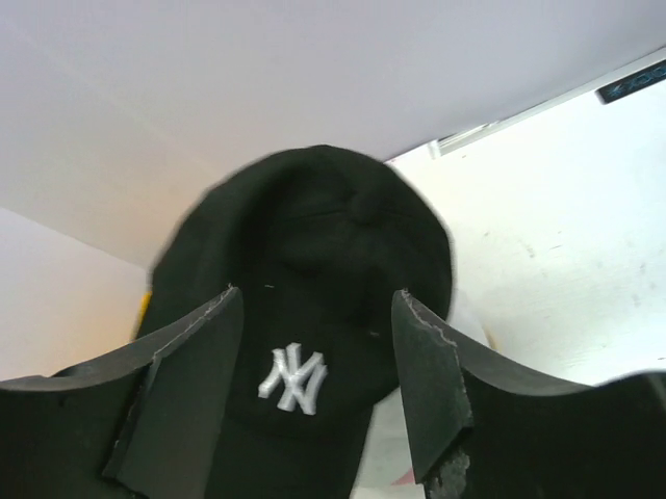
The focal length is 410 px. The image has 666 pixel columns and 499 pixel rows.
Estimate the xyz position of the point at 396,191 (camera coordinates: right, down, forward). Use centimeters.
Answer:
(3.8, -3.8, 24.2)

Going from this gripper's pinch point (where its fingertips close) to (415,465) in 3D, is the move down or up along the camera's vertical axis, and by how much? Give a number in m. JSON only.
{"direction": "down", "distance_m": 0.039}

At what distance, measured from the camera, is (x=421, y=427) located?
0.10 metres

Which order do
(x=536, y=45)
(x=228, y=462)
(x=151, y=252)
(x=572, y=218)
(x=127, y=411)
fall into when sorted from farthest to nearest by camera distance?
1. (x=151, y=252)
2. (x=536, y=45)
3. (x=572, y=218)
4. (x=228, y=462)
5. (x=127, y=411)

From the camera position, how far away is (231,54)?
58.6cm

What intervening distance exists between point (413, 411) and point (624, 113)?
65.0 centimetres

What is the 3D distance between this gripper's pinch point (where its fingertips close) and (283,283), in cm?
8.1

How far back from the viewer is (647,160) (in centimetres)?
52.8

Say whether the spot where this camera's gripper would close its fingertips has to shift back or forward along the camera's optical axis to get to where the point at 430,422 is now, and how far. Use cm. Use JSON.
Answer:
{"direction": "back", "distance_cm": 5.8}

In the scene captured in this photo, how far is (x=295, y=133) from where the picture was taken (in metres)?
0.72

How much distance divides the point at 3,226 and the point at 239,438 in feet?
2.78

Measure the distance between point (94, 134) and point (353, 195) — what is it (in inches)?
25.38

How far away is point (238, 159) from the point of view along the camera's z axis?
76.4 centimetres

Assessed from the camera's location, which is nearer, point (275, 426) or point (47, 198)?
point (275, 426)

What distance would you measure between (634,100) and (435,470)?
68.4cm

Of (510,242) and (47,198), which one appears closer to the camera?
(510,242)

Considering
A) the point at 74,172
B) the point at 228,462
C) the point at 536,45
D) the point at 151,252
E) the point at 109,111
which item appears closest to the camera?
the point at 228,462

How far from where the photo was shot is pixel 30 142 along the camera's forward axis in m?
0.69

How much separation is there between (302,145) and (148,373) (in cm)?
70.7

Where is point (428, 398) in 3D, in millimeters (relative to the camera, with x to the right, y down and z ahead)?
(21, 32, 92)

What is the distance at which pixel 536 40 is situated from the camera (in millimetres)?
593

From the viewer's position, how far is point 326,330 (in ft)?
0.76

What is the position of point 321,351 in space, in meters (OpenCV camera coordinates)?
(-0.007, 0.054, 0.230)

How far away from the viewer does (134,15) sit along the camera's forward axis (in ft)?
1.74

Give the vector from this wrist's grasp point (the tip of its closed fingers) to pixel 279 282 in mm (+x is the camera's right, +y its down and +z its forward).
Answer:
(-24, -2, 78)

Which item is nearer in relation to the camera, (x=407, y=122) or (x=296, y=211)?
(x=296, y=211)

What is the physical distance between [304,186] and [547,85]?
61.8cm
